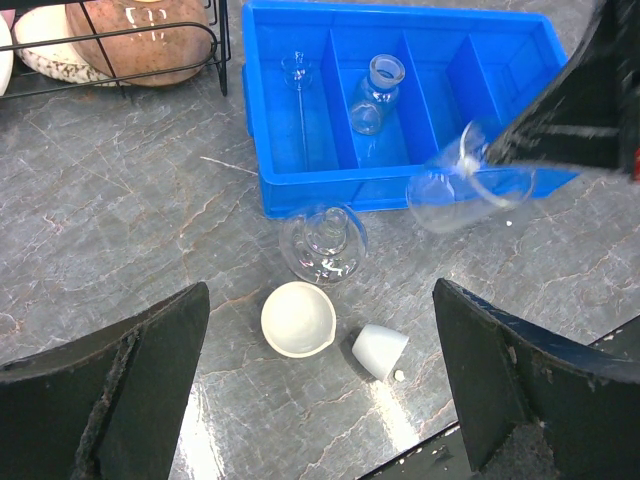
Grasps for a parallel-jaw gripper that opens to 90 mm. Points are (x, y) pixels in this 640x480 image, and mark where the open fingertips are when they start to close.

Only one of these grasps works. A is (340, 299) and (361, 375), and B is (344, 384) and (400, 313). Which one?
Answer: B

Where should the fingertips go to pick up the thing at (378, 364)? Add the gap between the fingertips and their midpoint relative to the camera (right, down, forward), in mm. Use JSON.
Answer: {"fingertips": [[362, 315], [384, 392]], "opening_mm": 69, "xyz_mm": [42, 99, 348]}

